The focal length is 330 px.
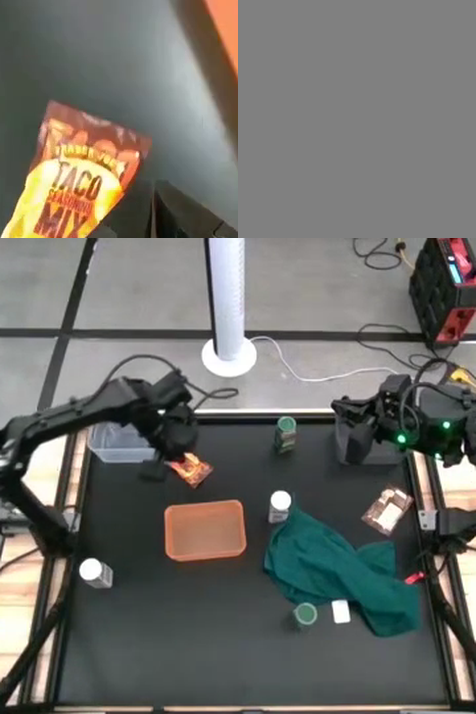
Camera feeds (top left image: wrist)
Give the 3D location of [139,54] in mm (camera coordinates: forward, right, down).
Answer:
(239, 15, -46)

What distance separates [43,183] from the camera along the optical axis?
0.226 m

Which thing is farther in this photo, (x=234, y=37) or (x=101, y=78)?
(x=101, y=78)

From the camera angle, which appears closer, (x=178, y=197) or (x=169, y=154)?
(x=178, y=197)

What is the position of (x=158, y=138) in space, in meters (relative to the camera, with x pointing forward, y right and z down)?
(0.235, 0.028, 0.014)

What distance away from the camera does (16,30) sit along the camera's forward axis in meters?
0.243

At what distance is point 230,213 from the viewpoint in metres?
0.231

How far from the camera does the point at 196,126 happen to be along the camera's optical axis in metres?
0.235

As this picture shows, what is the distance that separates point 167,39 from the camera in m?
0.239

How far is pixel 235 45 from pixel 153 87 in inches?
2.38

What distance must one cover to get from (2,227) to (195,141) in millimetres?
152

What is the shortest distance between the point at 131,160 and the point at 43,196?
0.065 m

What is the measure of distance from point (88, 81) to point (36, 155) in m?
0.065

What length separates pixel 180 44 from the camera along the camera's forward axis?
23.8 centimetres

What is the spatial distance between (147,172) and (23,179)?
0.291 ft

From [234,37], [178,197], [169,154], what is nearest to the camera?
[178,197]

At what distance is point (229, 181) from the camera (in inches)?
9.14

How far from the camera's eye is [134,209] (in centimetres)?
8.1

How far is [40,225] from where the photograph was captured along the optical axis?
0.726 ft

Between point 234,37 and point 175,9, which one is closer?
point 234,37

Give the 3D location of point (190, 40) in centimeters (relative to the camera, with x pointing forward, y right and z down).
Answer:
(23.8, 5.1, -5.6)

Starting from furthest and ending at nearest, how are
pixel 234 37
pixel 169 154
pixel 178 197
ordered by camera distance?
pixel 169 154, pixel 234 37, pixel 178 197

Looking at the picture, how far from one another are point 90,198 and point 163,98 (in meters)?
0.087
